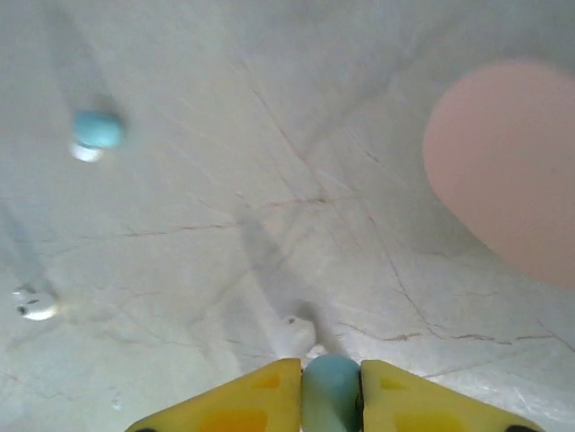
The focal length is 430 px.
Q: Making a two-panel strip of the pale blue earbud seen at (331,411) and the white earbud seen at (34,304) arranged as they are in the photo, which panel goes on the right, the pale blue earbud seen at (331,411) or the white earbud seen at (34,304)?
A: The pale blue earbud.
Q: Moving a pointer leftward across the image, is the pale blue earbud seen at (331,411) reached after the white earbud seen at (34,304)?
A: No.
